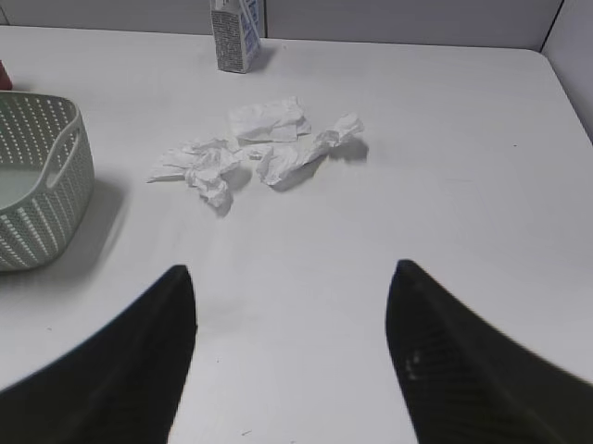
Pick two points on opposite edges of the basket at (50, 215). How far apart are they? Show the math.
Actual size ~ 15.9 cm
Opposite edges: (47, 95), (47, 262)
Size in the image = 262 - 95 = 167 px
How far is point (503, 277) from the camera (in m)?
0.383
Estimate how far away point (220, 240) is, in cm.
42.0
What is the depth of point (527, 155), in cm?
47.8
